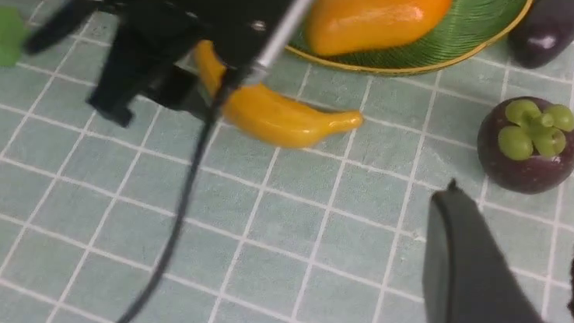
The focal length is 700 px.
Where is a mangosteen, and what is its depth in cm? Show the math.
Location: (526, 135)
Edge pixels: (516, 191), (539, 99)
Span in the image = √((539 - 516)² + (191 - 99)²) = 95 px
Real span ≈ 6.3 cm
Distance = focal length × real span / span in the image = 700 × 6.3 / 95 = 46.4 cm
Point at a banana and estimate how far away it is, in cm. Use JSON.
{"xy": [271, 116], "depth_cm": 49.6}
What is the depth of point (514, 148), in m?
0.45
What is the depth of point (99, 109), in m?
0.38
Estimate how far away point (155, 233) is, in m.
0.48
